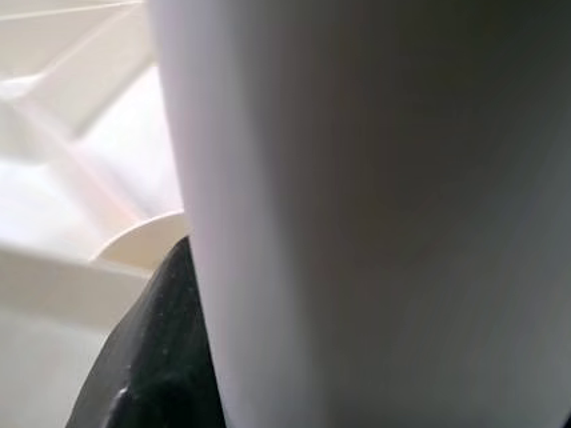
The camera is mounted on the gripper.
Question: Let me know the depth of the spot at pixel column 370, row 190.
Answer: approximately 5.0 centimeters

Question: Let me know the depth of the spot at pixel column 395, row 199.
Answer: approximately 5.0 centimeters

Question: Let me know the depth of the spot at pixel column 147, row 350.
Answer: approximately 6.3 centimeters

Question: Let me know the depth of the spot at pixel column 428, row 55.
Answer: approximately 4.3 centimeters

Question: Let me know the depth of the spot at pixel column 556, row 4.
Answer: approximately 4.1 centimeters

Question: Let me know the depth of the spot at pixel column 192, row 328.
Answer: approximately 6.6 centimeters

